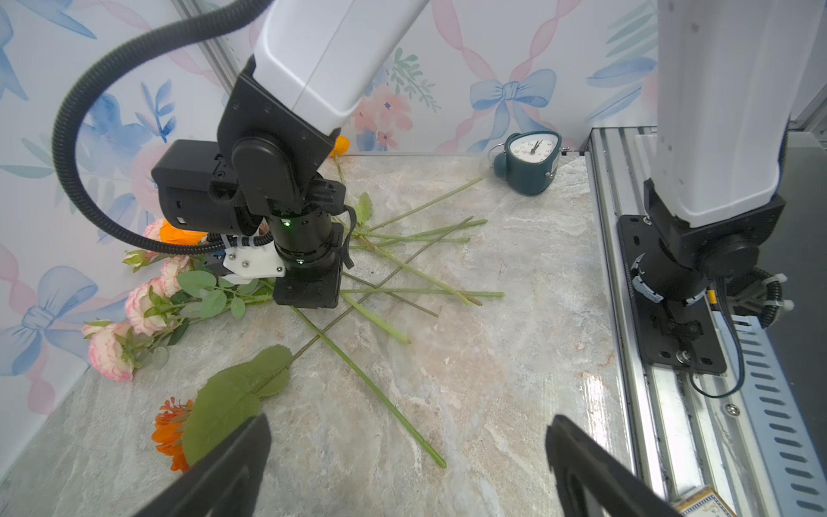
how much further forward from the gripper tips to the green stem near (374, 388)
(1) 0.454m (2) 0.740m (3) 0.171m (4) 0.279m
(3)
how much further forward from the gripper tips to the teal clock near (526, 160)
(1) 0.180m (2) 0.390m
(2)
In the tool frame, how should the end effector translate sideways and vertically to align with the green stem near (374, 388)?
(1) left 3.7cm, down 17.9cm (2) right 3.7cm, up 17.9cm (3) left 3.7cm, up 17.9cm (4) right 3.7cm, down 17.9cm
(1)
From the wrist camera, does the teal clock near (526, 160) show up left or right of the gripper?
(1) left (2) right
(2)
